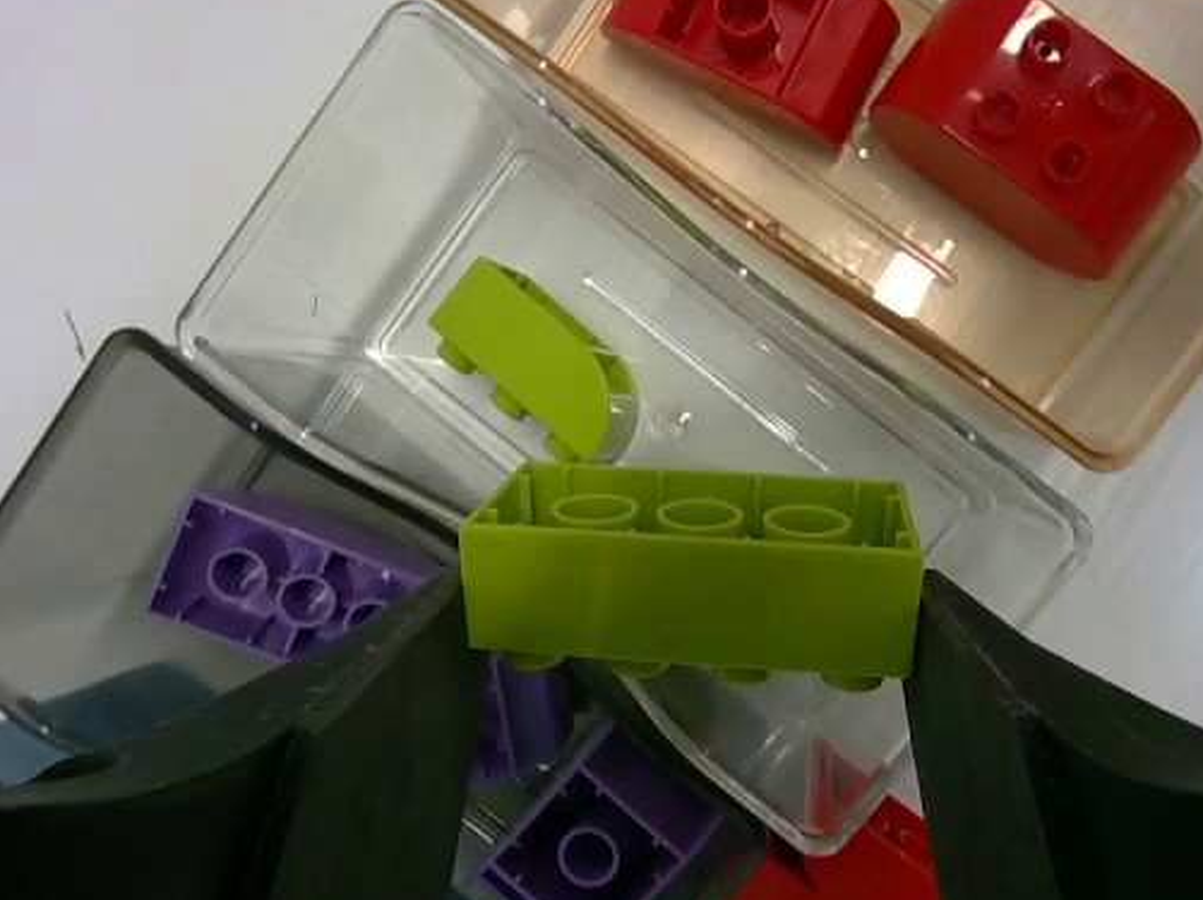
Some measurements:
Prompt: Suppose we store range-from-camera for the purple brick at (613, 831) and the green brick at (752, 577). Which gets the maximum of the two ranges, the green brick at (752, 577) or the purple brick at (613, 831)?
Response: The purple brick

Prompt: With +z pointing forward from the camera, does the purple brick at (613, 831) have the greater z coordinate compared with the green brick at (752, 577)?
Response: Yes

